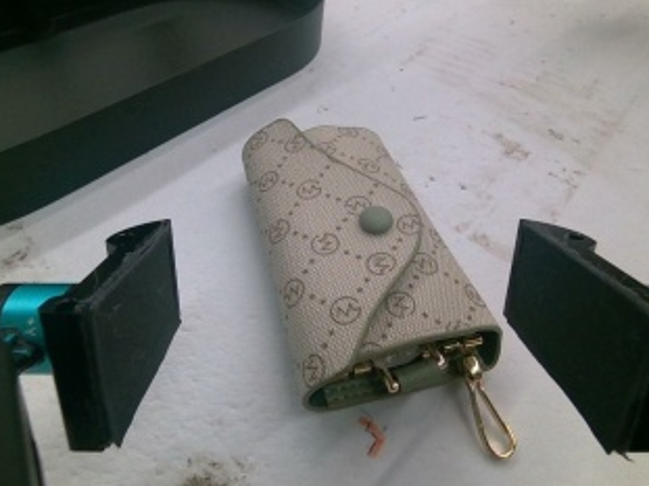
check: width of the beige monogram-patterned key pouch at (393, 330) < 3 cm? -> no
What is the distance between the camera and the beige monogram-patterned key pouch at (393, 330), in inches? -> The depth is 4.8 in.
